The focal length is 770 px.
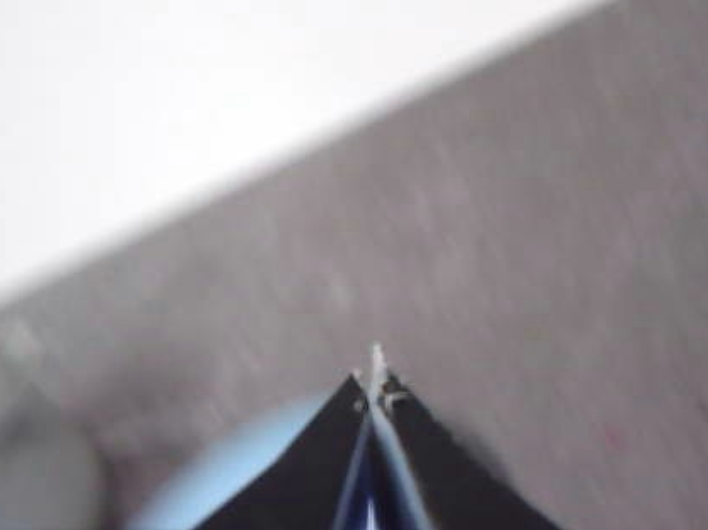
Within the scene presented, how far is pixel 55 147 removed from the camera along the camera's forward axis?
873mm

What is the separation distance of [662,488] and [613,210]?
19.8 cm

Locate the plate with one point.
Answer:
[243, 476]

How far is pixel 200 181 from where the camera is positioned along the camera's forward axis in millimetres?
880

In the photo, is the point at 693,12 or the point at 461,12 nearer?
the point at 693,12

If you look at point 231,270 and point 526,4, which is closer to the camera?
point 231,270

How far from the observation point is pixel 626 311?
369mm

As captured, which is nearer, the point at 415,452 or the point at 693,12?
the point at 415,452

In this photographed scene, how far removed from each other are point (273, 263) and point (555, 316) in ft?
0.96

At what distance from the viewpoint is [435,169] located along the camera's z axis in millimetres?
617

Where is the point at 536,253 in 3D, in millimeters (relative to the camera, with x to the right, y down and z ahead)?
(107, -7, 448)

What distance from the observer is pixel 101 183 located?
89.3 centimetres

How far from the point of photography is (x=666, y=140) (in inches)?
18.65

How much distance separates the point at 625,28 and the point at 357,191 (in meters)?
0.27

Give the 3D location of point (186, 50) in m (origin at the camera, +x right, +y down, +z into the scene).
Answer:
(-0.173, -0.223, 0.798)

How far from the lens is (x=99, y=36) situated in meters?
0.80

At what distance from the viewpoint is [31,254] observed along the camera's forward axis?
37.59 inches

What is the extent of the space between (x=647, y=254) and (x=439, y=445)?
0.33 metres
